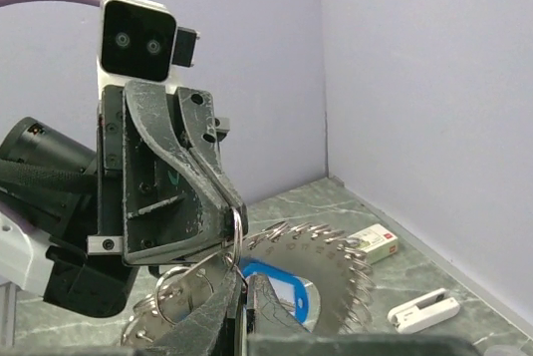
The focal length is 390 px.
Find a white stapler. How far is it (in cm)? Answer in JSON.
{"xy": [432, 308], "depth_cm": 58.0}
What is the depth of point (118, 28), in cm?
22.0
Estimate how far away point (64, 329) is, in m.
0.668
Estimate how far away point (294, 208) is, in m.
0.862
